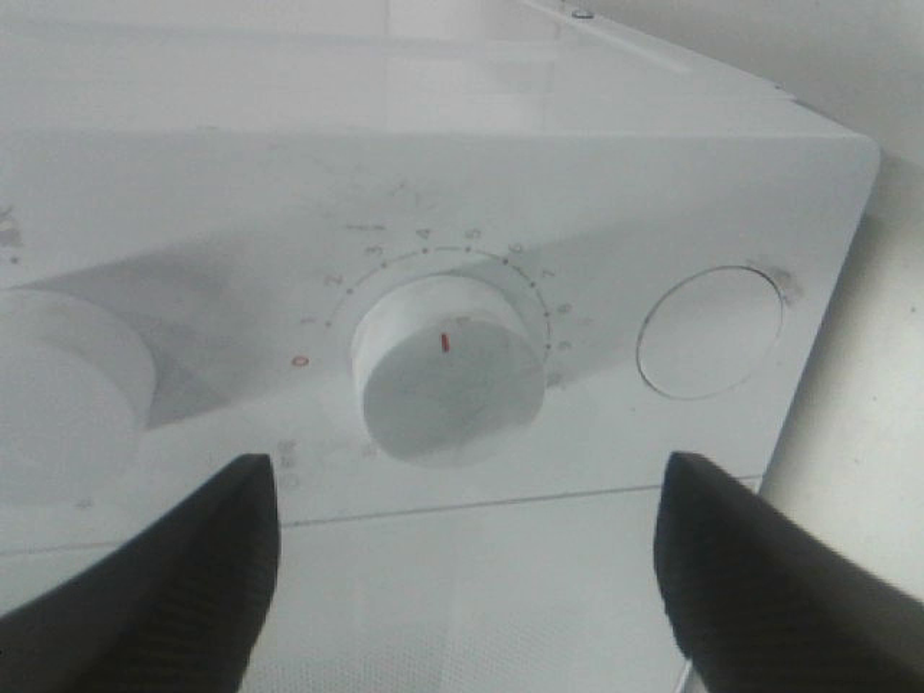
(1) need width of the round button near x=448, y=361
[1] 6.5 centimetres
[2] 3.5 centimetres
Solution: 2
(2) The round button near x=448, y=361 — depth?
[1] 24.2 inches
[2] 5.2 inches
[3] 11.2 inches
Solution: 2
